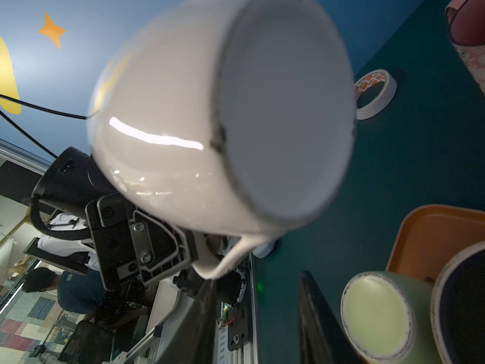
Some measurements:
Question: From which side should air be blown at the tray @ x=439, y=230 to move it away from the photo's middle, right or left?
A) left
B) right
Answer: A

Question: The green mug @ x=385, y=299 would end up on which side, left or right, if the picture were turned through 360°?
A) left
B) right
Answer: B

